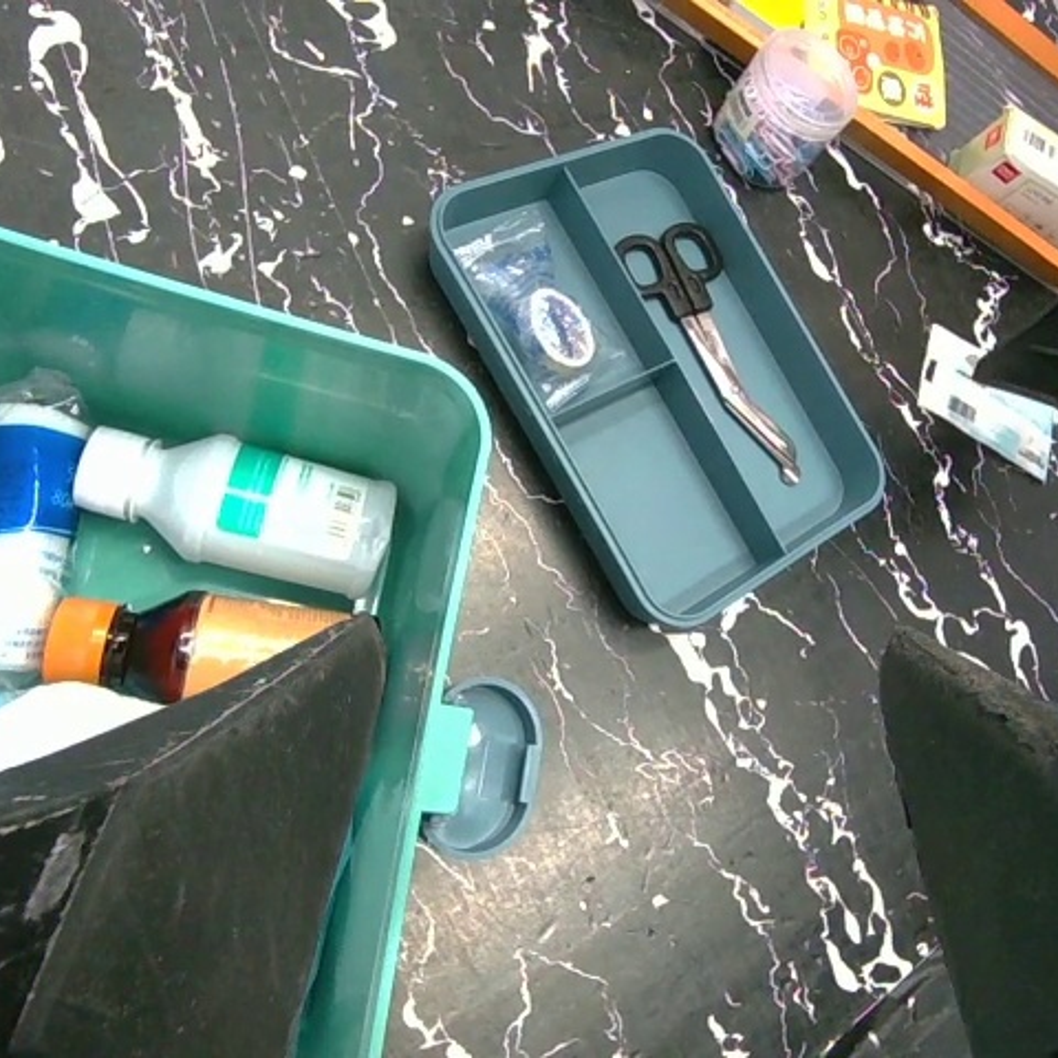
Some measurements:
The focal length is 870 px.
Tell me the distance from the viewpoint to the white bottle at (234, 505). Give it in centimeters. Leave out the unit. 28.6
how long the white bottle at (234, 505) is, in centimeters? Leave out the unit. 10.0
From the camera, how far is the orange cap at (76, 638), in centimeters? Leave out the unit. 26.2
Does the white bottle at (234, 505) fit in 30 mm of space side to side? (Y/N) N.
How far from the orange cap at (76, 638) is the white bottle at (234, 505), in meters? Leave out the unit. 0.061
